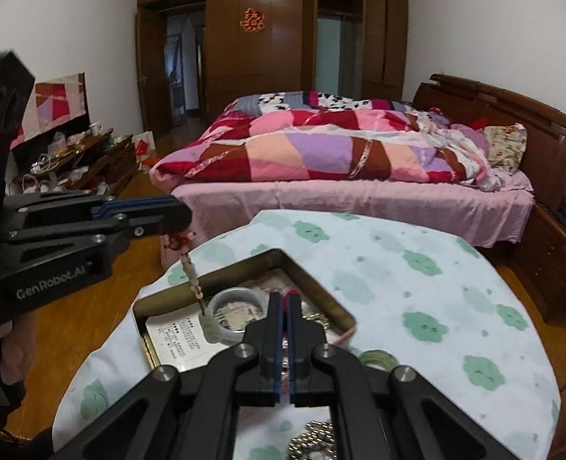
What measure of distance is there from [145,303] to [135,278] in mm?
1088

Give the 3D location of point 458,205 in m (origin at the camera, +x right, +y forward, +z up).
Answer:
(0.775, 0.935, 0.114)

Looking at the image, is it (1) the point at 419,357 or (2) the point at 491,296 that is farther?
(2) the point at 491,296

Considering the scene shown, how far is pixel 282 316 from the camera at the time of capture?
104 millimetres

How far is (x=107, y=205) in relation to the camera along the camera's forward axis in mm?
128

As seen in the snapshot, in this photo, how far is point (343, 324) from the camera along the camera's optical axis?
261 mm

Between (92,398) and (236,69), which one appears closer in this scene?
(92,398)

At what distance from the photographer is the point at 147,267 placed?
120.1cm

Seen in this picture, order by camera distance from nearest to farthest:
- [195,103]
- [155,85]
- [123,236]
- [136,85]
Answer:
[123,236] → [136,85] → [155,85] → [195,103]

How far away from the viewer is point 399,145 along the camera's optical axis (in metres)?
1.034

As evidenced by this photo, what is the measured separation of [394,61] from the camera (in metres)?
2.659

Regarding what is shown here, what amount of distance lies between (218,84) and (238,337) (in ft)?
10.837

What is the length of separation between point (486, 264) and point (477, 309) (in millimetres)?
122

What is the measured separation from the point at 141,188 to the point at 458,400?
7.507 feet

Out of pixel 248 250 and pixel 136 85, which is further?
pixel 136 85

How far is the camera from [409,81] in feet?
8.928

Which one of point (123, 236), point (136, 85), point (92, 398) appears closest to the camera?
point (123, 236)

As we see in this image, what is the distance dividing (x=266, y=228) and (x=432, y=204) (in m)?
0.821

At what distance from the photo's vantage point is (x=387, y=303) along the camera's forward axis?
12.06 inches

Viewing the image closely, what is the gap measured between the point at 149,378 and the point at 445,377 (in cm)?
29.5

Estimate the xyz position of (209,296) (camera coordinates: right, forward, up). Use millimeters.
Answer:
(-92, 302, -83)

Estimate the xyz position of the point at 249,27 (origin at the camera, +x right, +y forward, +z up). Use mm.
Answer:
(-402, 2374, 2470)

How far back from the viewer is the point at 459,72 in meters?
1.757
